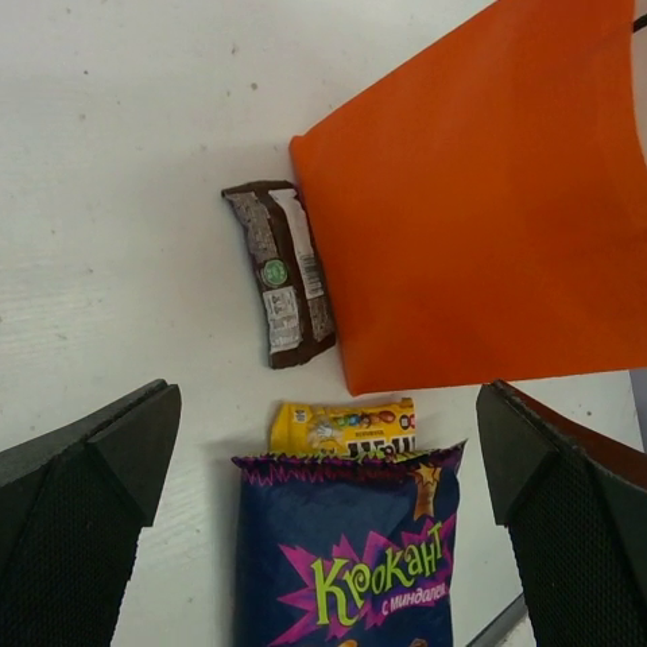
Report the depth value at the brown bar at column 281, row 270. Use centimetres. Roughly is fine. 36cm
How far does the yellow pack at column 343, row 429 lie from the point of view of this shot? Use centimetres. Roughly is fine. 38cm
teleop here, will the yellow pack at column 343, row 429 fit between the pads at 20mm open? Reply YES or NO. NO
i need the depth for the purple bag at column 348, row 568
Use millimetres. 329mm
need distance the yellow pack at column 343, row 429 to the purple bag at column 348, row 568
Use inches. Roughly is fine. 4in
